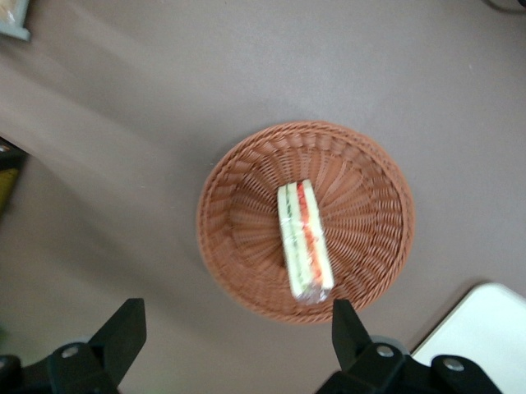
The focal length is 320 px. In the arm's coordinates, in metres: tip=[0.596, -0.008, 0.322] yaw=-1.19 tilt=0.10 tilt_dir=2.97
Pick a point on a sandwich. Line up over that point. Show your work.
Sandwich: pixel (304, 240)
Where the gripper would land: (266, 185)
Offset right in the image: about 0.051 m
Offset up in the image: about -0.056 m
Image right, in the arm's axes = (cos(yaw), sin(yaw)) = (cos(-1.19), sin(-1.19)) = (0.372, -0.928)
Image up, in the arm's axes = (-sin(yaw), cos(yaw)) = (0.928, 0.372)
Move = offset right * image right + offset up * image up = 0.051 * (0.372, -0.928) + (-0.056) * (0.928, 0.372) = (-0.033, -0.068) m
Target = tip + move = (0.596, -0.008) + (-0.033, -0.068) = (0.563, -0.076) m
Distance to move = sqrt((-0.033)^2 + (-0.068)^2) = 0.076 m
Lined up before moving (within 0.02 m)? 0.076 >= 0.02, so no
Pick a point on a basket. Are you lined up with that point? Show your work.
Basket: pixel (238, 246)
Where the gripper would land: (266, 185)
Offset right in the image: about -0.042 m
Offset up in the image: about -0.097 m
Image right, in the arm's axes = (cos(yaw), sin(yaw)) = (cos(-1.19), sin(-1.19)) = (0.372, -0.928)
Image up, in the arm's axes = (-sin(yaw), cos(yaw)) = (0.928, 0.372)
Move = offset right * image right + offset up * image up = -0.042 * (0.372, -0.928) + (-0.097) * (0.928, 0.372) = (-0.106, 0.003) m
Target = tip + move = (0.596, -0.008) + (-0.106, 0.003) = (0.490, -0.005) m
Distance to move = sqrt((-0.106)^2 + 0.003^2) = 0.106 m
Lined up (within 0.02 m)? 0.106 >= 0.02, so no
